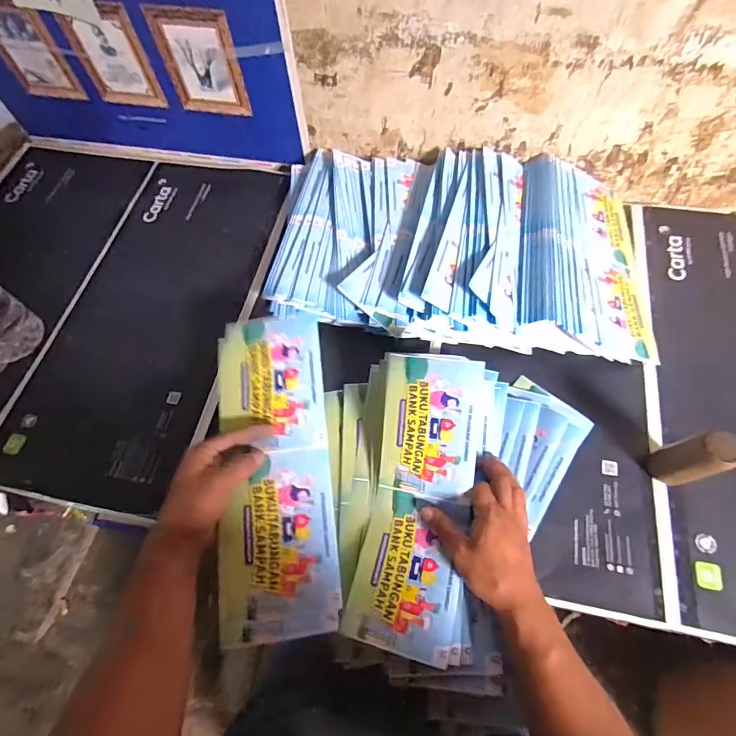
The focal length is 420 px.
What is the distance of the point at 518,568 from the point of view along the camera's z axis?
1.325 ft

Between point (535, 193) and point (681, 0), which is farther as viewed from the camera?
point (535, 193)

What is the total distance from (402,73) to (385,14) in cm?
7.2

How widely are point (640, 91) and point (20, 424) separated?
955 mm

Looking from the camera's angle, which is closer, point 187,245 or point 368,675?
point 368,675

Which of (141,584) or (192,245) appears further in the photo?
(192,245)

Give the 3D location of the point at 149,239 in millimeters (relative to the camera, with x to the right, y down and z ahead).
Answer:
(-368, -217, 712)

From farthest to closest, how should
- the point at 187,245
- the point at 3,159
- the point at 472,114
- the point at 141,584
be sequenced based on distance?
the point at 3,159 > the point at 187,245 > the point at 472,114 > the point at 141,584

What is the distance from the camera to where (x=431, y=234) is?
1.978 feet

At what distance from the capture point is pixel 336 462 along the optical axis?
20.25 inches

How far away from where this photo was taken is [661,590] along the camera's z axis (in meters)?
0.451

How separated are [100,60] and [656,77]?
80.9 centimetres

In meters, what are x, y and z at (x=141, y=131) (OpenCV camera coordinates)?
(-0.415, -0.432, 0.773)

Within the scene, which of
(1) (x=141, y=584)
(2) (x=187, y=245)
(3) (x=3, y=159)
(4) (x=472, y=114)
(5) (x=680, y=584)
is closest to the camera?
(1) (x=141, y=584)

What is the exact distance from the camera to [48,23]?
0.627 meters

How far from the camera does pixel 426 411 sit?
18.35 inches

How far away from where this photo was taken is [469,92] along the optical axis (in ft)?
1.991

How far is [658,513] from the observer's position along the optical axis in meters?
0.484

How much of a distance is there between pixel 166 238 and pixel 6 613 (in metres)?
1.252

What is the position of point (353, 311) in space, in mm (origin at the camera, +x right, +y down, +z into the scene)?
(-21, -78, 589)

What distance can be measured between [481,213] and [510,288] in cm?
12.7

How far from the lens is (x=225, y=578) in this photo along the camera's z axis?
0.401m
